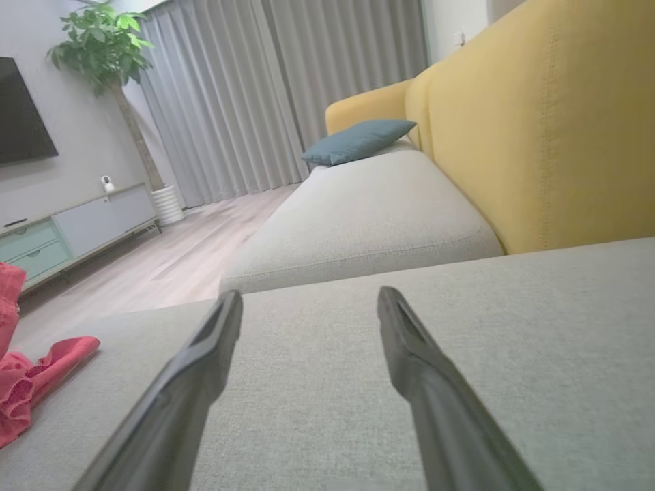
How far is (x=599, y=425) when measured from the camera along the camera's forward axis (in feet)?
0.594

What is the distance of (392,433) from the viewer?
0.665 feet

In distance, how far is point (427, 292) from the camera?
0.355 metres

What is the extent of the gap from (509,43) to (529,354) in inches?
19.37

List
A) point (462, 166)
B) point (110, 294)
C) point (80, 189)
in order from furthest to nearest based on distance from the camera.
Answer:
point (80, 189)
point (110, 294)
point (462, 166)

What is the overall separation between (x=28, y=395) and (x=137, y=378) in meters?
0.104

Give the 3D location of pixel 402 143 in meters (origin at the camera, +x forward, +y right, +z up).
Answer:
(1.861, 0.397, 0.539)

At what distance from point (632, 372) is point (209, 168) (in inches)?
167.67

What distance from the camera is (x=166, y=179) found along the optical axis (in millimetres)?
3870

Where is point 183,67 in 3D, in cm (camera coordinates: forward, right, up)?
(367.4, -156.1, 193.0)

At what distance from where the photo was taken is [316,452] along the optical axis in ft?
0.661

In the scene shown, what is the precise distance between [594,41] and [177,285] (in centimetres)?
172.7

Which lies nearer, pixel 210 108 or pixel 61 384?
pixel 61 384

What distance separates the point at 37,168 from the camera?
243.9 centimetres

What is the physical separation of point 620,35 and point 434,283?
0.358 m

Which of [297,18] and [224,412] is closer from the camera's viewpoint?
[224,412]

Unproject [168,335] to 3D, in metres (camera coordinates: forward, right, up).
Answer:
(0.399, -0.198, -0.112)

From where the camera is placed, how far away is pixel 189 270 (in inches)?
73.79

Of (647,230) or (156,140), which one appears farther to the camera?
(156,140)

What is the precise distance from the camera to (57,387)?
0.342m

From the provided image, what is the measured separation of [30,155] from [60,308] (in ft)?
4.299

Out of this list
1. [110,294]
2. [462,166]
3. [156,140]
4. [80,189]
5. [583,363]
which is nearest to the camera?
[583,363]

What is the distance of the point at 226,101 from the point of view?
3.737 m
